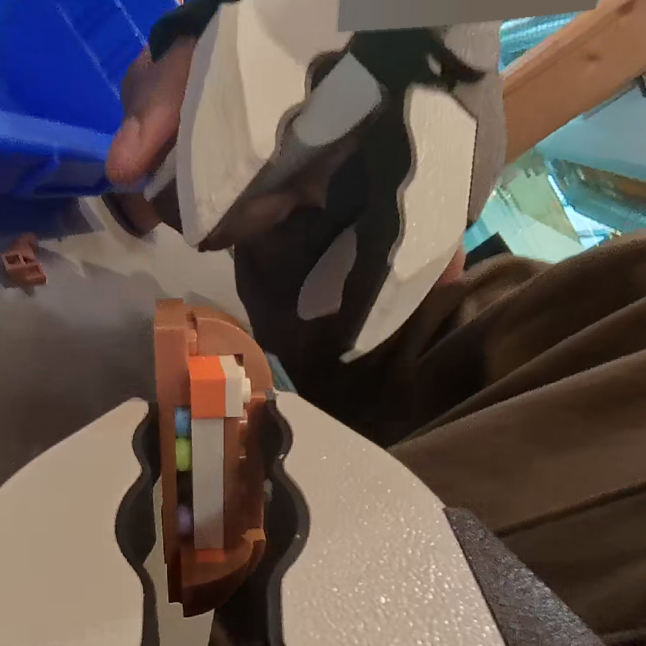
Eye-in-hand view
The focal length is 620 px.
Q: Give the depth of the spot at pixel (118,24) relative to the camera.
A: 352 mm from the camera.
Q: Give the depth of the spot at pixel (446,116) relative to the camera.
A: 200 mm from the camera.
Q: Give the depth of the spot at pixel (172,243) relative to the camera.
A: 480 mm from the camera.
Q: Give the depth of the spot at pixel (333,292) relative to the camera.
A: 201 mm from the camera.
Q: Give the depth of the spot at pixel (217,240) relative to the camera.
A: 239 mm from the camera.
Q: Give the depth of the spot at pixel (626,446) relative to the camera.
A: 281 mm from the camera.
